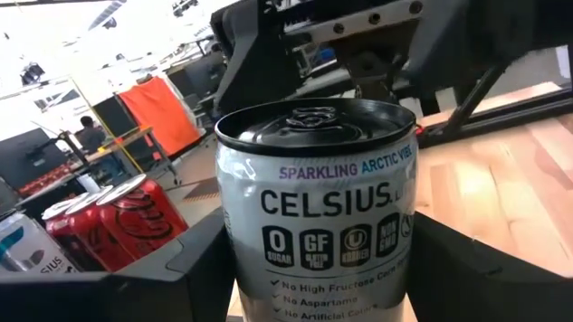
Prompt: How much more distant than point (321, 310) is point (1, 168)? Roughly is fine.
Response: 89 inches

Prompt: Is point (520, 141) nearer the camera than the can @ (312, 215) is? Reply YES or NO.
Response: NO

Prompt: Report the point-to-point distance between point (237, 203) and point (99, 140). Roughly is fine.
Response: 193 inches

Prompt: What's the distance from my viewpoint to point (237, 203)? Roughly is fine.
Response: 3 inches

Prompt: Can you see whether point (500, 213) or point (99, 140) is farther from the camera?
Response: point (99, 140)

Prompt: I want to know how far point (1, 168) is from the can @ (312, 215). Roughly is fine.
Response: 126 inches

